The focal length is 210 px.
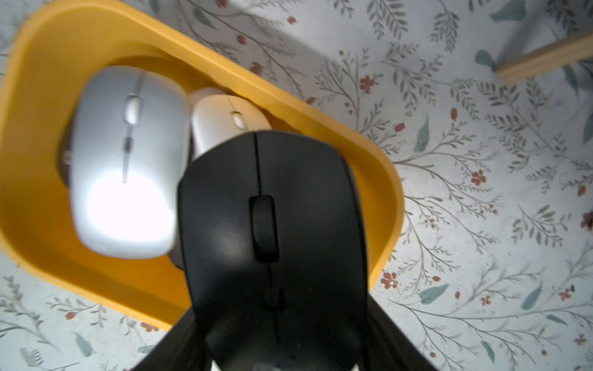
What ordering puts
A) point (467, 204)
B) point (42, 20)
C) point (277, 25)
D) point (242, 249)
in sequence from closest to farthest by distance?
point (242, 249) → point (42, 20) → point (277, 25) → point (467, 204)

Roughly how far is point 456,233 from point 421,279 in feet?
0.186

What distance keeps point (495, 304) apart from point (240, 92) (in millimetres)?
328

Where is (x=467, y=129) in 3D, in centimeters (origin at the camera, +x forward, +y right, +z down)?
(19.4, 16.8, -4.5)

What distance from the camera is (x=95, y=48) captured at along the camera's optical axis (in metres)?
0.121

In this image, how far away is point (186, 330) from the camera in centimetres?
6.9

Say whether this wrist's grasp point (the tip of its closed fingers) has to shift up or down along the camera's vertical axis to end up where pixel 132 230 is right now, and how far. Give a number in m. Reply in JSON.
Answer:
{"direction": "up", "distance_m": 0.025}

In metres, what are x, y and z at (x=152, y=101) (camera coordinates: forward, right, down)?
(0.118, -0.076, -0.042)

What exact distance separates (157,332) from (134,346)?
30 mm

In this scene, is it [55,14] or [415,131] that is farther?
[415,131]

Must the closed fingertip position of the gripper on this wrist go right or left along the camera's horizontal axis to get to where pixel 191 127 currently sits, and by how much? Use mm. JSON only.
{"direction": "left", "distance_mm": 61}

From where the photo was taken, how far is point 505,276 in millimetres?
222

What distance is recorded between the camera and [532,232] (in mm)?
214

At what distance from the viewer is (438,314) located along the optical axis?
22.6 centimetres

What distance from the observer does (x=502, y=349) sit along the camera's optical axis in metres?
0.238

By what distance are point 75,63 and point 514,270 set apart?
409mm

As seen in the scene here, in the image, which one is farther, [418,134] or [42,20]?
[418,134]

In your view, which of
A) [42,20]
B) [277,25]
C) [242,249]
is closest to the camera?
[242,249]

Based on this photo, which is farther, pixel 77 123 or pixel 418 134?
pixel 418 134

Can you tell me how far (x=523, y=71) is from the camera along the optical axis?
17.0cm

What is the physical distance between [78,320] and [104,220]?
0.183m

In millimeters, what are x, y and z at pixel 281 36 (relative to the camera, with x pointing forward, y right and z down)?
(174, -6, -114)

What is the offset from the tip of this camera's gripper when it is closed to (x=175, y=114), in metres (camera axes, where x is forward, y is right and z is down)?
(0.028, -0.067, -0.088)

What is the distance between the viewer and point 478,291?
0.734 ft

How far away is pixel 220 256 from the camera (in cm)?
6.8

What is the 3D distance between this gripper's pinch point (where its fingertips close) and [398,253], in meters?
0.162

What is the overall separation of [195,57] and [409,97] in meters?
0.176
